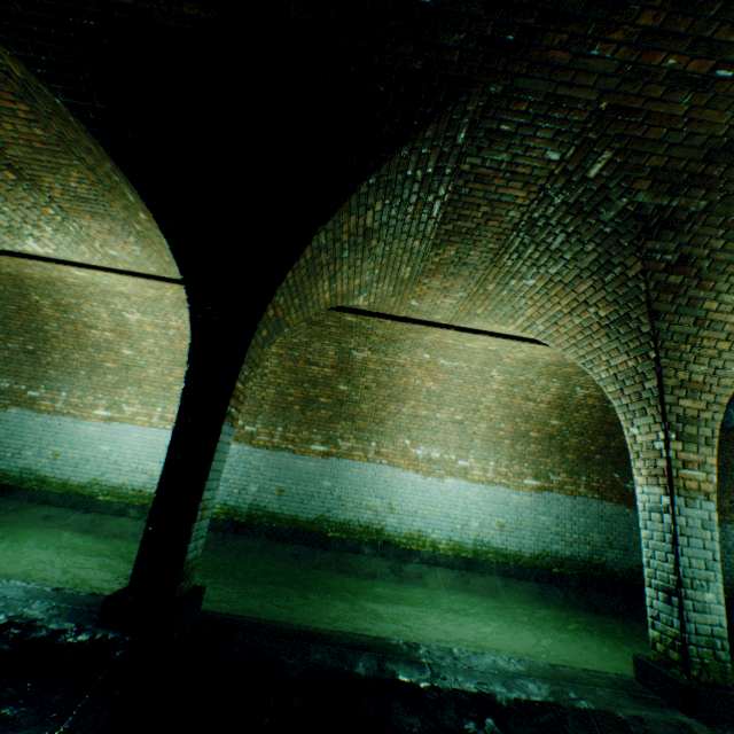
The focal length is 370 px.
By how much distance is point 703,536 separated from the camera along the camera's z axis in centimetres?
361

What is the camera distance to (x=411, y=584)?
7102 millimetres

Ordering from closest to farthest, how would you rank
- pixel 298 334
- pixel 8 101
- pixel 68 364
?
pixel 8 101 → pixel 298 334 → pixel 68 364

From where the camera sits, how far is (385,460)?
848 cm

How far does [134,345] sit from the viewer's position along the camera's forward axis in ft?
27.5

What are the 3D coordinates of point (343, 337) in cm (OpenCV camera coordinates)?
(-50, -62, 776)

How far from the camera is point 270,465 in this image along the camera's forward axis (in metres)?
8.31

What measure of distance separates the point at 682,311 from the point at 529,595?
631cm

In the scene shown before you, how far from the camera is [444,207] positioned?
394 cm

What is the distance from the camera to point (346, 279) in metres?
4.82

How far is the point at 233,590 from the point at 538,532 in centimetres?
646

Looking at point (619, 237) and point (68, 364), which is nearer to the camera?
point (619, 237)

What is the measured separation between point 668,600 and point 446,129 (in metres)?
4.83

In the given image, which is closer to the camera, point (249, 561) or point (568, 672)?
point (568, 672)

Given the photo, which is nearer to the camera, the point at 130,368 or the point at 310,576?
the point at 310,576

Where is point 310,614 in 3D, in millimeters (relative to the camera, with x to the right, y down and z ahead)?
(-825, 3593, 5336)

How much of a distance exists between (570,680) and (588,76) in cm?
499

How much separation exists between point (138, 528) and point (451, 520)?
6.57 metres

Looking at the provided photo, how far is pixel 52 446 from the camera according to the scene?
8.15 metres

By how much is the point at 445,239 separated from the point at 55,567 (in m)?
7.39

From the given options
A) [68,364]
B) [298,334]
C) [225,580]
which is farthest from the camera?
[68,364]

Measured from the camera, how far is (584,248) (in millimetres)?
3865

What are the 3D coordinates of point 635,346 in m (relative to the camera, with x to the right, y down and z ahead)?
(2.96, -0.22, 4.04)
